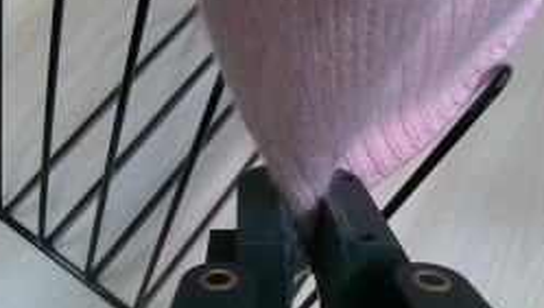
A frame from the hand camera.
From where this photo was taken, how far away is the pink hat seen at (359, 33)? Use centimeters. about 7 centimeters
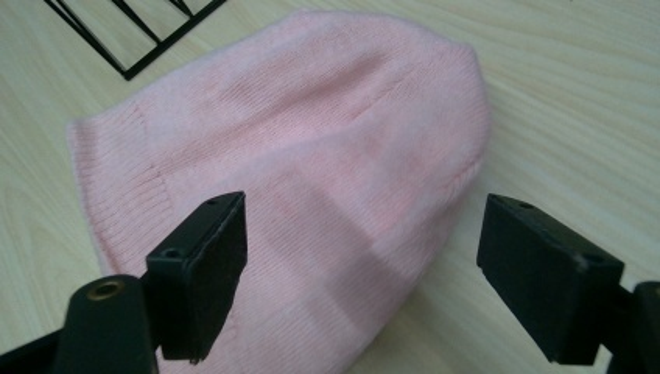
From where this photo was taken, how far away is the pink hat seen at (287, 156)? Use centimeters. about 17 centimeters
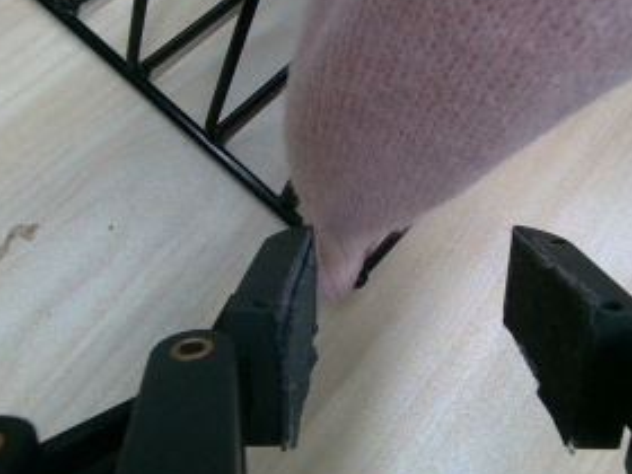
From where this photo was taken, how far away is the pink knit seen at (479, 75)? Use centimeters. about 6 centimeters
